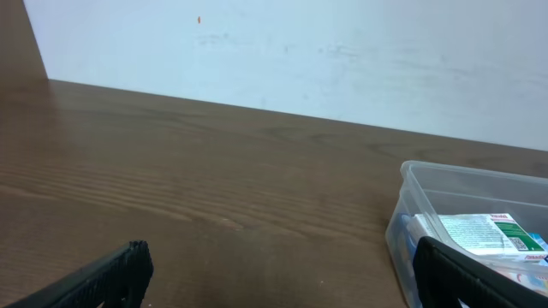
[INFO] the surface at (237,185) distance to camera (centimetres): 38.8
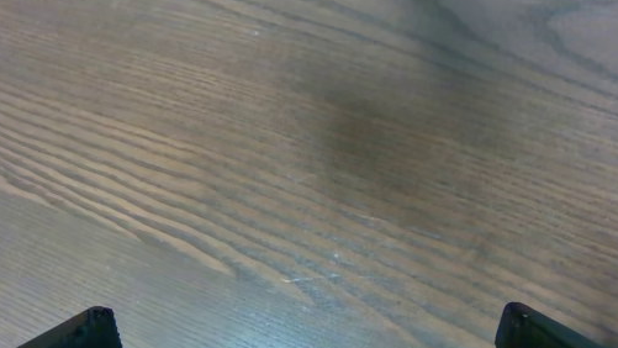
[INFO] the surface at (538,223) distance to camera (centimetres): 27.1
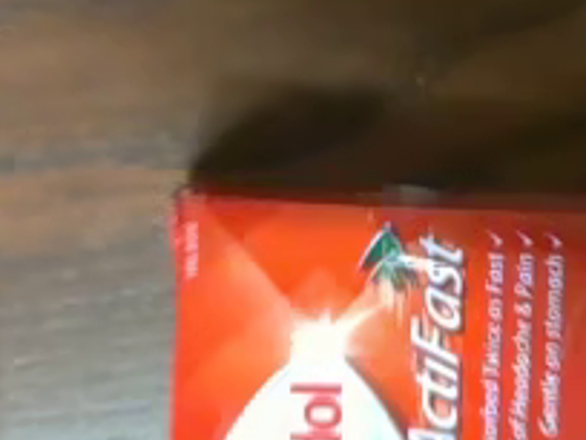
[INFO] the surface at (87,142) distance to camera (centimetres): 19.0
